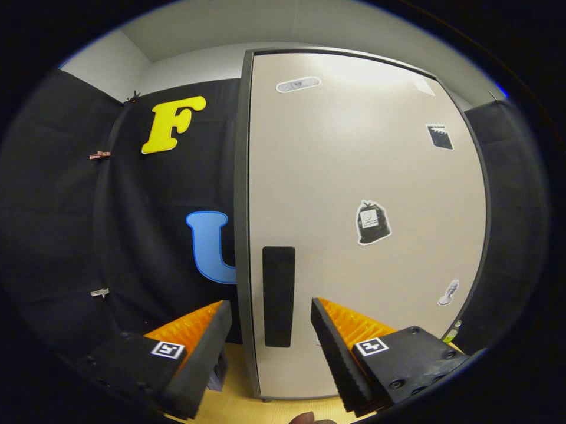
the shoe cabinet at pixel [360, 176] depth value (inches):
8.0
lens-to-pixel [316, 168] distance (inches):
8.1
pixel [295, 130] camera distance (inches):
8.2
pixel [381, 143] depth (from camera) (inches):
8.0
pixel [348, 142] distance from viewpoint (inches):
8.1
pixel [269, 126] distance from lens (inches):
8.2
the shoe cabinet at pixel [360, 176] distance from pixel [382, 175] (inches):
1.2
